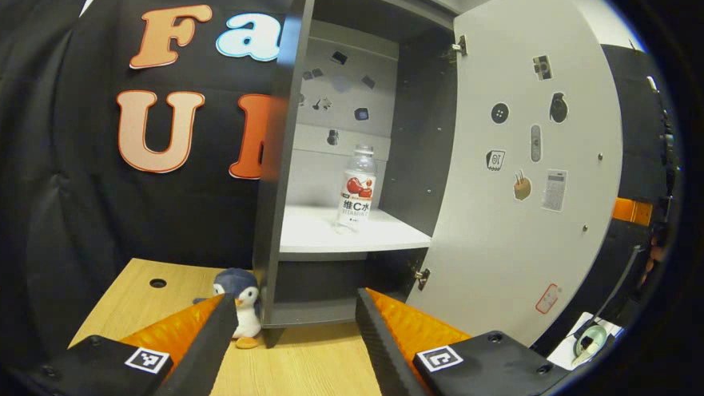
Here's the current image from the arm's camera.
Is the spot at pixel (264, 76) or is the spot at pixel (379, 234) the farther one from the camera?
That's the spot at pixel (264, 76).
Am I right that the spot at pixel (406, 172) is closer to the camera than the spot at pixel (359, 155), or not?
No
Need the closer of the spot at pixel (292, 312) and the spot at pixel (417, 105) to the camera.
It's the spot at pixel (292, 312).
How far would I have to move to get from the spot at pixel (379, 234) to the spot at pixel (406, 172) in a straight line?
Close to 9.1 inches.
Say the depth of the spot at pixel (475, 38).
The spot at pixel (475, 38) sits about 16.3 inches away.
